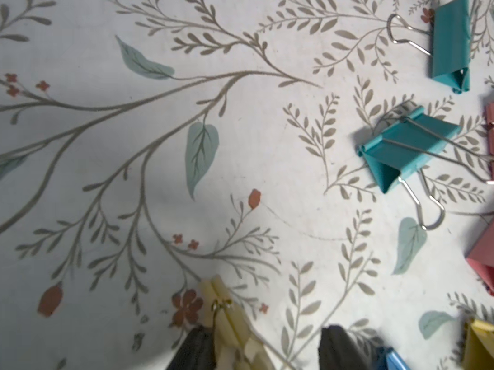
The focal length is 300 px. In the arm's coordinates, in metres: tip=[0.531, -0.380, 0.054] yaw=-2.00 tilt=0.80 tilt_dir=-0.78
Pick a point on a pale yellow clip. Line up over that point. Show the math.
Pale yellow clip: pixel (237, 345)
Where the gripper would land: (262, 341)
Error right in the picture ≈ -0.009 m
Error up in the picture ≈ 0.001 m
Picture right, in the arm's axes = (cos(yaw), sin(yaw)) = (cos(-2.00), sin(-2.00)) = (-0.416, -0.909)
Picture up, in the arm's axes = (-sin(yaw), cos(yaw)) = (0.909, -0.416)
Move = error right · picture right + error up · picture up = -0.009 · (-0.416, -0.909) + 0.001 · (0.909, -0.416) = (0.005, 0.008) m
New position = tip + move = (0.531, -0.380) + (0.005, 0.008) = (0.536, -0.372) m
Distance to move = √(0.005² + 0.008²) = 0.009 m
Lined up to begin with (within 0.02 m)? 0.009 < 0.02, so yes
